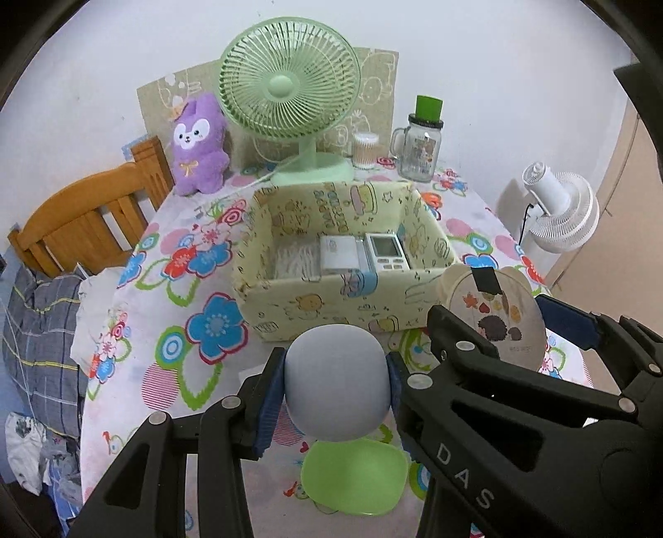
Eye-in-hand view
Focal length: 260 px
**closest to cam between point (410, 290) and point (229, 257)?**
point (410, 290)

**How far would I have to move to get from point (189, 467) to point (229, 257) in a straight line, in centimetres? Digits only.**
28.0

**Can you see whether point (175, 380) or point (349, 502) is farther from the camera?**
point (175, 380)

